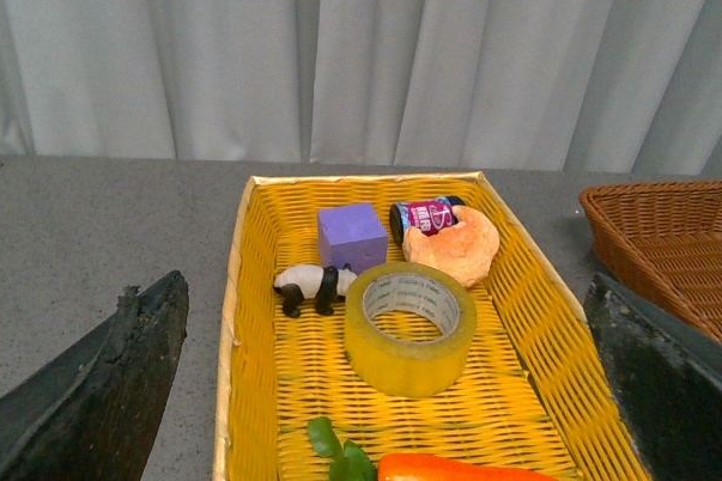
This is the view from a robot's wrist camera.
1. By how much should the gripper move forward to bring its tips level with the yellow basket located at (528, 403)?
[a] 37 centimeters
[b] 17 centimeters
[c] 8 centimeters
b
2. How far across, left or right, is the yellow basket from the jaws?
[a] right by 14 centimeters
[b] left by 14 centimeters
a
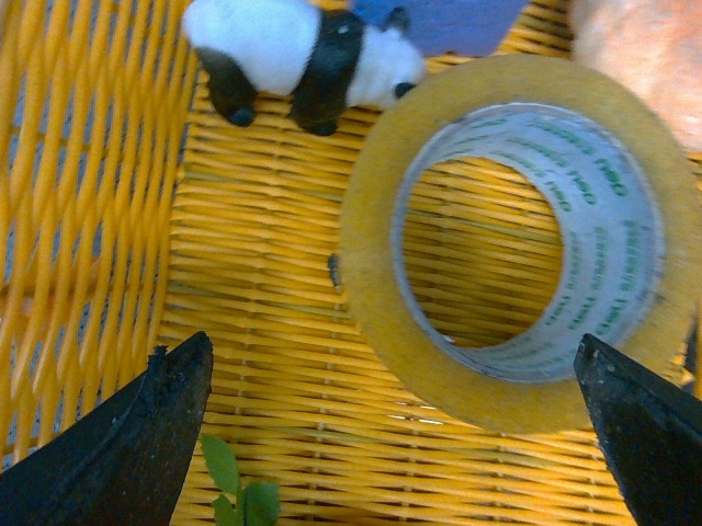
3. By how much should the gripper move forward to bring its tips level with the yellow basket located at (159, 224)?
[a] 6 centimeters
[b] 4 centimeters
a
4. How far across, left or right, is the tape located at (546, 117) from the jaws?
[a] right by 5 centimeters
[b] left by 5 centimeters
a
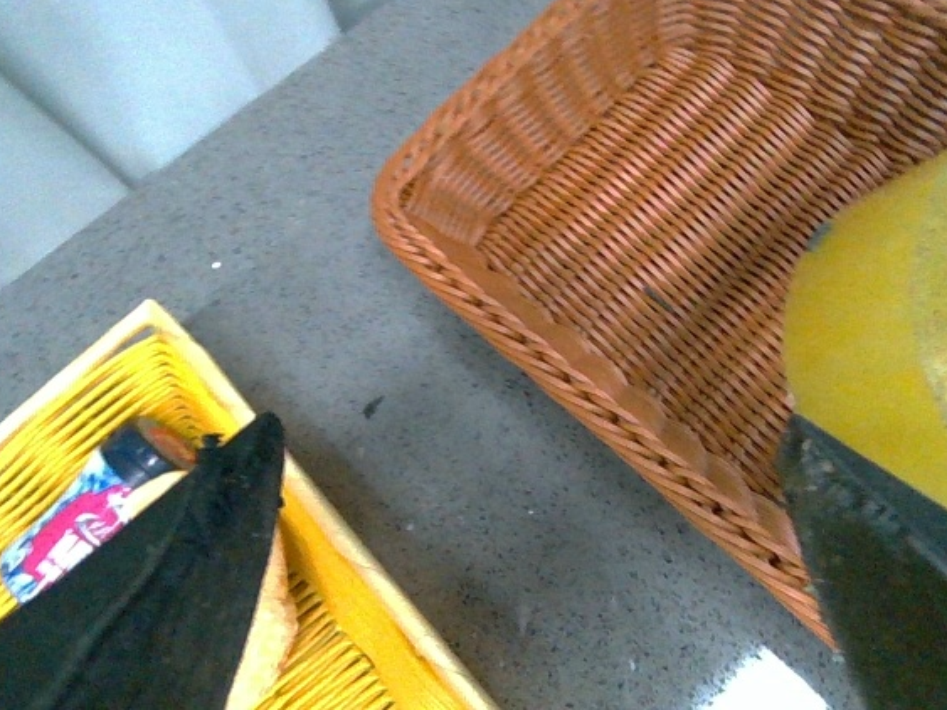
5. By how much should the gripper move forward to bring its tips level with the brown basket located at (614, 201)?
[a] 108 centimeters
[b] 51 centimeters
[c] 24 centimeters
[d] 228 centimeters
c
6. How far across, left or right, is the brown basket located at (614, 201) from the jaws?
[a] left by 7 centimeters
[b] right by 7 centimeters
b
